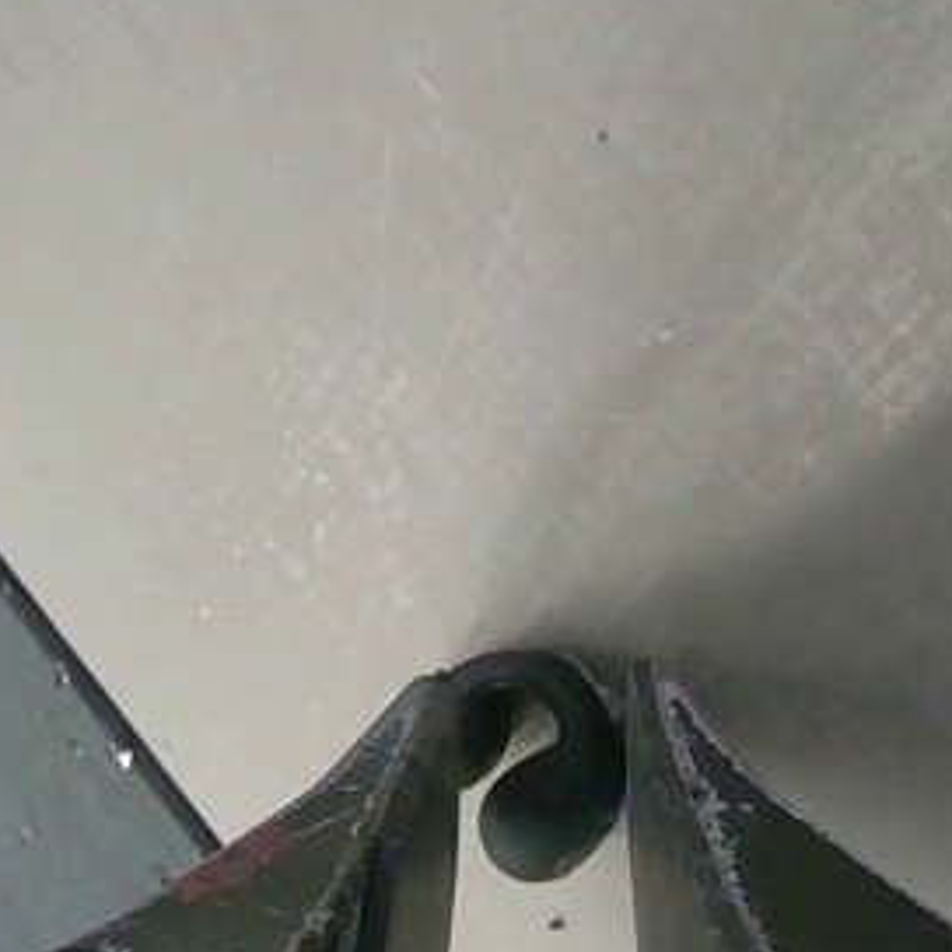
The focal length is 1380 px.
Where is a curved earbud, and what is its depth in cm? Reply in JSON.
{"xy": [547, 813], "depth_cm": 15.3}
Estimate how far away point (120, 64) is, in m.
0.169
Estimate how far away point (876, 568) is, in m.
0.134
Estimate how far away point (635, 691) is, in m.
0.143
